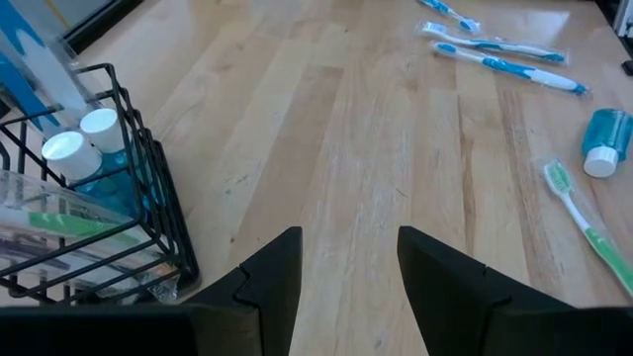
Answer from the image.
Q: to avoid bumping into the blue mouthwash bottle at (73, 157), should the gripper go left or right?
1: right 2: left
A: 1
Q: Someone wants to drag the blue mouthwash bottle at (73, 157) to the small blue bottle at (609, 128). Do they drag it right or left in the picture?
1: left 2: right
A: 2
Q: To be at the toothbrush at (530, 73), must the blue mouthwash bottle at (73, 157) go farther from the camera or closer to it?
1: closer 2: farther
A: 2
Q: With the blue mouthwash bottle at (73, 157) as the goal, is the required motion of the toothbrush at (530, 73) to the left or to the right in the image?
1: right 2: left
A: 2
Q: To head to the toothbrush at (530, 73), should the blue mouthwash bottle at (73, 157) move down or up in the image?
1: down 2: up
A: 2
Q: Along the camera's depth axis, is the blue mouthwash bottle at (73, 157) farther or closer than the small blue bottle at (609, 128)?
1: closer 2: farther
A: 1
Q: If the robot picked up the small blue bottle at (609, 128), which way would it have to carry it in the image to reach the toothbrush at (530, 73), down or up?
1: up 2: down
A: 1
